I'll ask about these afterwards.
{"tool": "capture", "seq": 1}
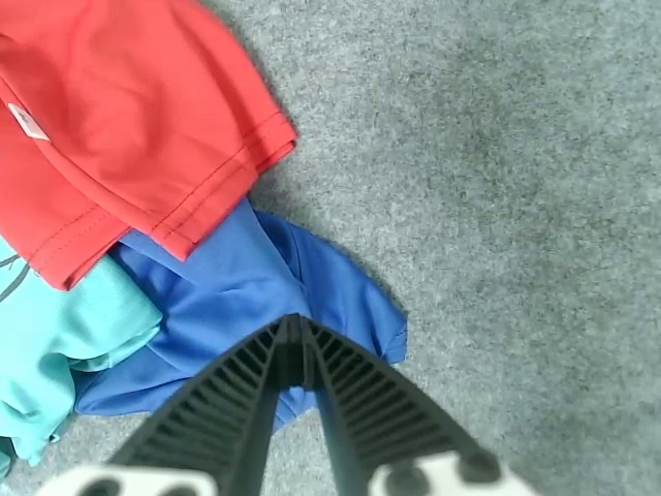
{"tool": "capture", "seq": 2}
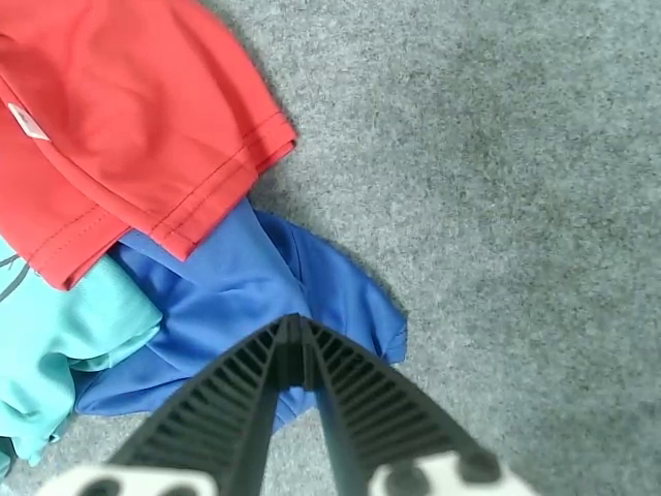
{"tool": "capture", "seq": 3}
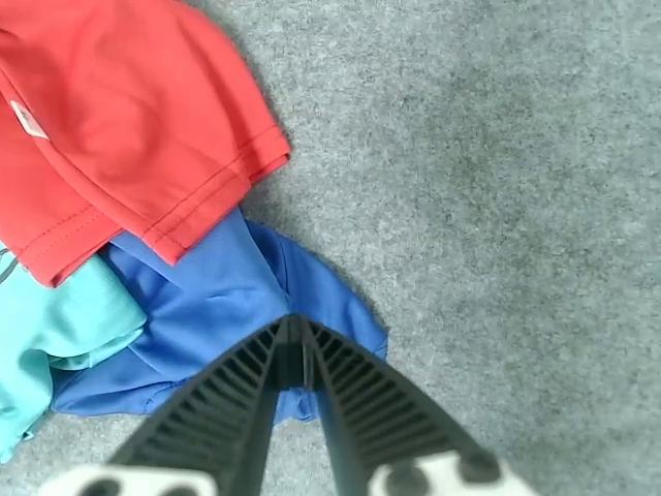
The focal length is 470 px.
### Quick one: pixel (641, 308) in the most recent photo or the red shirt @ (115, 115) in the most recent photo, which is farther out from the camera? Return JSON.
{"estimate": "pixel (641, 308) in the most recent photo"}

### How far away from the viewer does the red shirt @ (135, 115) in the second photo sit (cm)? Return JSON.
{"estimate_cm": 21.9}

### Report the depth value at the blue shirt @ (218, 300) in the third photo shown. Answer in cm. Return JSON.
{"estimate_cm": 25.2}

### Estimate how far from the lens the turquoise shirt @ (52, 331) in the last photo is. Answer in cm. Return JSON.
{"estimate_cm": 22.4}

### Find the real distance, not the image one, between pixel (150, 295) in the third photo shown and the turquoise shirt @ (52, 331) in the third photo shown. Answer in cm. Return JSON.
{"estimate_cm": 4.8}

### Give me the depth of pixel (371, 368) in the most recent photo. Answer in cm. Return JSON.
{"estimate_cm": 10.4}

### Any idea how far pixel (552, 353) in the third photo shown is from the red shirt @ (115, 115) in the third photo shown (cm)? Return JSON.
{"estimate_cm": 26.2}

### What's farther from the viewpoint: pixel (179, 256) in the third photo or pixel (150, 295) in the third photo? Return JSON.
{"estimate": "pixel (150, 295) in the third photo"}

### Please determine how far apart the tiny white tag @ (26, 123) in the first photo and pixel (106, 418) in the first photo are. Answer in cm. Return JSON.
{"estimate_cm": 18.6}

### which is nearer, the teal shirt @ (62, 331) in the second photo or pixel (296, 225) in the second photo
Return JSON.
{"estimate": "teal shirt @ (62, 331) in the second photo"}

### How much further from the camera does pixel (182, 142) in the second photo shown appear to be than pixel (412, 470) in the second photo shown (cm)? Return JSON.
{"estimate_cm": 15.7}

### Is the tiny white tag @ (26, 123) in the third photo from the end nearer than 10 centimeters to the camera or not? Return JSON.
{"estimate": false}

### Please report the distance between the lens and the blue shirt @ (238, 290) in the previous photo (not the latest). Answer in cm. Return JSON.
{"estimate_cm": 24.0}

